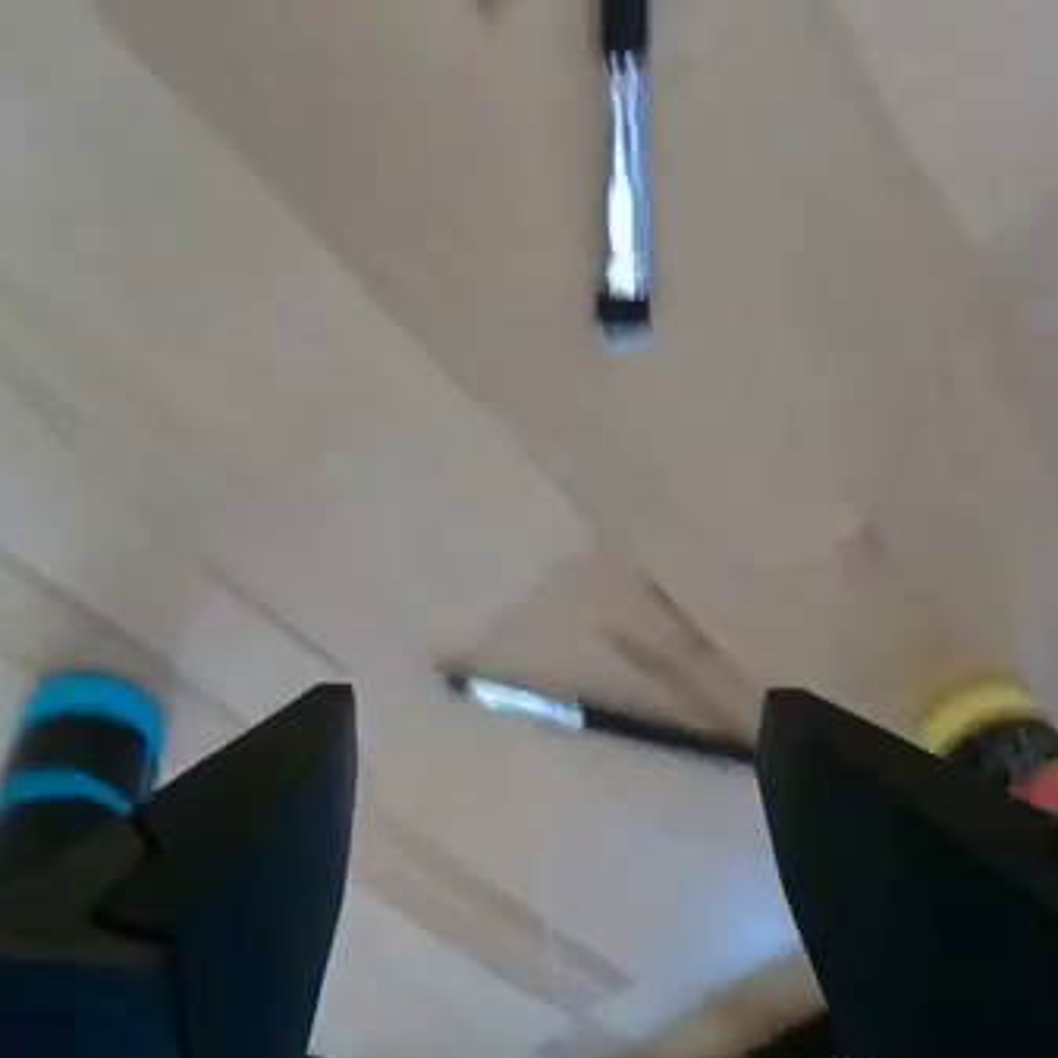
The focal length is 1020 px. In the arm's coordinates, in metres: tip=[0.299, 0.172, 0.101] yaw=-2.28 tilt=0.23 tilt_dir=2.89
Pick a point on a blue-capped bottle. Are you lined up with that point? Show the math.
Blue-capped bottle: at (73, 755)
Going straight down, the gripper lands at: (468, 352)
Error right in the image ~ -0.086 m
Error up in the image ~ -0.074 m
Image right, in the arm's axes = (cos(yaw), sin(yaw)) = (cos(-2.28), sin(-2.28)) = (-0.651, -0.759)
Image up, in the arm's axes = (-sin(yaw), cos(yaw)) = (0.759, -0.651)
Move = error right * image right + error up * image up = -0.086 * (-0.651, -0.759) + (-0.074) * (0.759, -0.651) = (0.000, 0.113) m
Goal = tip + move = (0.299, 0.172) + (0.000, 0.113) = (0.299, 0.285) m
Distance to move = sqrt(0.000**2 + 0.113**2) = 0.113 m
Lined up (within 0.02 m)? 0.113 >= 0.02, so no
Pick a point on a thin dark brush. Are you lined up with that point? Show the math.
Thin dark brush: at (588, 720)
Going straight down, the gripper lands at: (468, 352)
Error right in the image ~ 0.030 m
Error up in the image ~ -0.098 m
Image right, in the arm's axes = (cos(yaw), sin(yaw)) = (cos(-2.28), sin(-2.28)) = (-0.651, -0.759)
Image up, in the arm's axes = (-sin(yaw), cos(yaw)) = (0.759, -0.651)
Move = error right * image right + error up * image up = 0.030 * (-0.651, -0.759) + (-0.098) * (0.759, -0.651) = (-0.094, 0.041) m
Goal = tip + move = (0.299, 0.172) + (-0.094, 0.041) = (0.205, 0.213) m
Distance to move = sqrt((-0.094)**2 + 0.041**2) = 0.103 m
Lined up (within 0.02 m)? 0.103 >= 0.02, so no
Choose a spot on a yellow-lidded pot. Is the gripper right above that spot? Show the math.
Yellow-lidded pot: at (996, 748)
Going straight down, the gripper lands at: (468, 352)
Error right in the image ~ 0.132 m
Error up in the image ~ -0.102 m
Image right, in the arm's axes = (cos(yaw), sin(yaw)) = (cos(-2.28), sin(-2.28)) = (-0.651, -0.759)
Image up, in the arm's axes = (-sin(yaw), cos(yaw)) = (0.759, -0.651)
Move = error right * image right + error up * image up = 0.132 * (-0.651, -0.759) + (-0.102) * (0.759, -0.651) = (-0.163, -0.034) m
Goal = tip + move = (0.299, 0.172) + (-0.163, -0.034) = (0.136, 0.138) m
Distance to move = sqrt((-0.163)**2 + (-0.034)**2) = 0.167 m
Lined up (within 0.02 m)? 0.167 >= 0.02, so no
